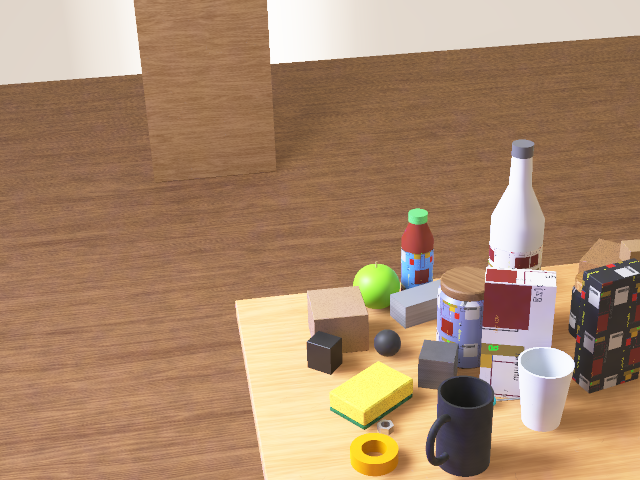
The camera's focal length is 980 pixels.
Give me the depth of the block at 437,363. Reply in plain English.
I'd estimate 1.33 m.
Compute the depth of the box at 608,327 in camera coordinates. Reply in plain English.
Maybe 1.30 m.
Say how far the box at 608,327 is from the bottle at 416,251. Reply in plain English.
Roughly 0.34 m.
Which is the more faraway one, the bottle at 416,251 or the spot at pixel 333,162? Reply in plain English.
Farther: the spot at pixel 333,162
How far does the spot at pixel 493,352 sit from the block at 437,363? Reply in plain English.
The distance is about 0.08 m.
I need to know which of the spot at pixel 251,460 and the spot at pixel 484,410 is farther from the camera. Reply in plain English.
The spot at pixel 251,460 sits farther back.
